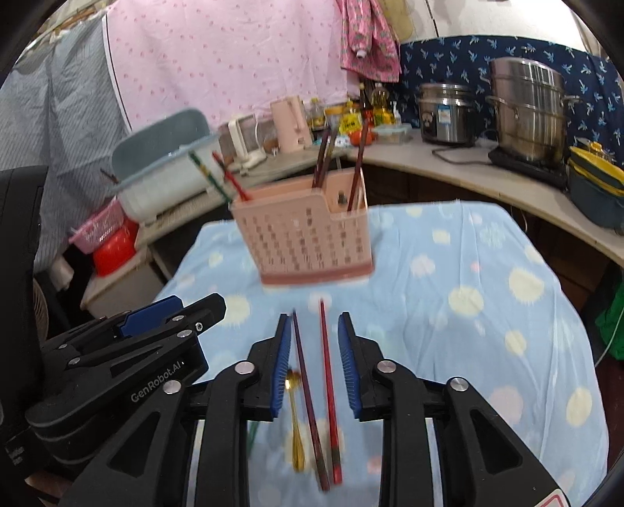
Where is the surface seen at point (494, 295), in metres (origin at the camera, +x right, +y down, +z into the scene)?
(0.243, 0.044, 0.258)

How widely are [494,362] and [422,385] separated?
0.703 ft

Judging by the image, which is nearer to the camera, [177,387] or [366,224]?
[177,387]

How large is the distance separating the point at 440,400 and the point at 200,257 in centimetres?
53.6

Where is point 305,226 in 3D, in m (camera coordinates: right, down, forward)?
(-0.010, -0.047, 0.314)

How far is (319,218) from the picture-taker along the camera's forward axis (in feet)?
1.003

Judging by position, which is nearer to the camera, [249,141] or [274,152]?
[249,141]

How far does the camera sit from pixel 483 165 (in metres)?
0.571

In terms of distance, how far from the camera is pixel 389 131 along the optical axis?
841mm

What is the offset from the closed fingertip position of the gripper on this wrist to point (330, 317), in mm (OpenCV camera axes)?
(20, 36, 183)

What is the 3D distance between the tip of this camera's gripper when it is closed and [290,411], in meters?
0.154

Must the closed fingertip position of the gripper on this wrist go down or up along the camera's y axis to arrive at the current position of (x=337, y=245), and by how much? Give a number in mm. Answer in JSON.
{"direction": "up", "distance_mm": 59}

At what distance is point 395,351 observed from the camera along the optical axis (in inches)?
9.82

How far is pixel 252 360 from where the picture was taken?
0.281 feet

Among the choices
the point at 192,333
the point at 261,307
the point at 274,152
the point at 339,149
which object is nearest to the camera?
the point at 192,333

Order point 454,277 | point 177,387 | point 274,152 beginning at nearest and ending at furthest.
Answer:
point 177,387
point 454,277
point 274,152

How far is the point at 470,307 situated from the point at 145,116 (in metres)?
1.159

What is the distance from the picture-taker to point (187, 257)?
0.517m

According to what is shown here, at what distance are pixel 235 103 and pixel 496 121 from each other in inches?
39.99

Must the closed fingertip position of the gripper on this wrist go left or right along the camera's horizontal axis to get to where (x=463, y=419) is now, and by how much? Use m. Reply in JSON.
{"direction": "right", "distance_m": 0.042}

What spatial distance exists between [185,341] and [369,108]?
1300 millimetres

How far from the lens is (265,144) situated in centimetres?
102.2

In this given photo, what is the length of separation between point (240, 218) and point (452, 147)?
33.74 inches

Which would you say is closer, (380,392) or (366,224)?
(380,392)

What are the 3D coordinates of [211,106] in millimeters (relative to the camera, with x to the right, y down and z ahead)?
(-425, -646, 785)

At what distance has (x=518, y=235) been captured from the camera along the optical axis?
0.314 meters

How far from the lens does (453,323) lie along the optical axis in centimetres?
25.0
